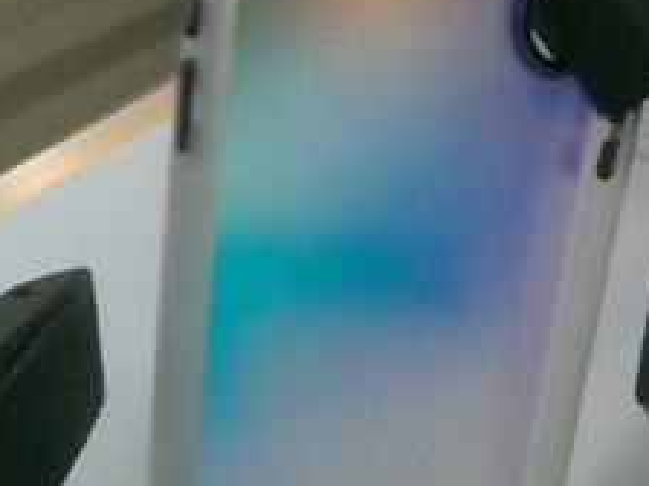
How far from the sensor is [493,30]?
0.309ft

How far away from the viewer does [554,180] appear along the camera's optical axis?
4.06 inches

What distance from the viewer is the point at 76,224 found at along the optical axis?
1.046 feet

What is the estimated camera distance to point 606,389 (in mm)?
185

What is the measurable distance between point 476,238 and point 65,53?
1510 mm

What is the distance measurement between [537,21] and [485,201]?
0.029m

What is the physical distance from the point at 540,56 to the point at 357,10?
31 millimetres

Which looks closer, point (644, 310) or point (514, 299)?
point (514, 299)

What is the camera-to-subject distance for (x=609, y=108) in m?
0.099

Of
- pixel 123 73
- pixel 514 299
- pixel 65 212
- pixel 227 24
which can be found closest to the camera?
pixel 227 24

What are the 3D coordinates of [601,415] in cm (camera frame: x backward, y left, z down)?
(-17.9, -7.9, 4.9)

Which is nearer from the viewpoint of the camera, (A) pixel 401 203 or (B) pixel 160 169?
(A) pixel 401 203

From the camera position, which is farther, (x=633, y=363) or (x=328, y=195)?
(x=633, y=363)

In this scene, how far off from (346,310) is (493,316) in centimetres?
2.7

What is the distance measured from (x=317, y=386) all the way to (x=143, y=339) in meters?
0.165

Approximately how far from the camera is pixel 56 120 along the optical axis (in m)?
1.450

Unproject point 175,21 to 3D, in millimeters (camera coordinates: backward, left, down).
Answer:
(-1588, 377, -559)

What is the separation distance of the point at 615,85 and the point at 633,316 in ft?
0.427

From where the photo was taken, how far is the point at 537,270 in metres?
0.106

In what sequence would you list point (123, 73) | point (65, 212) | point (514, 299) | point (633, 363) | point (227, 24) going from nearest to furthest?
point (227, 24), point (514, 299), point (633, 363), point (65, 212), point (123, 73)

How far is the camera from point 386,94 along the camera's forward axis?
3.53 inches

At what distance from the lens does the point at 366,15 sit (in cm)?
8.6

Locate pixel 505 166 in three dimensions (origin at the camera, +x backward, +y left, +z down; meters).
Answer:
(-0.099, -0.028, -0.012)
